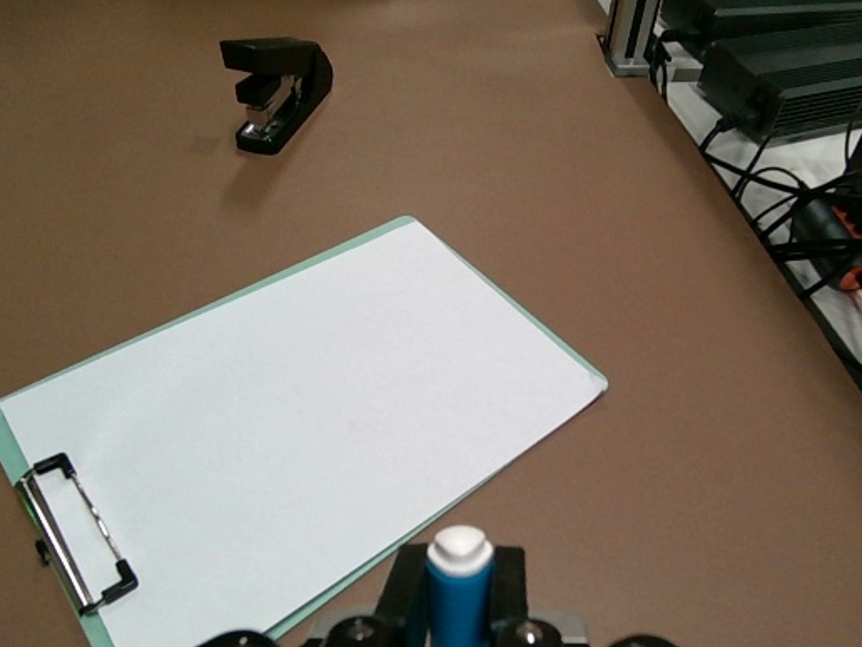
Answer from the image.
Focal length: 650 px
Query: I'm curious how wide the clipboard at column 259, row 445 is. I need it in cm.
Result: 30.2 cm
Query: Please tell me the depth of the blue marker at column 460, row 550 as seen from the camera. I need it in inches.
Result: 5.5 in
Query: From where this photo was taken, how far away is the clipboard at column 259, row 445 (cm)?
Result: 37.1 cm
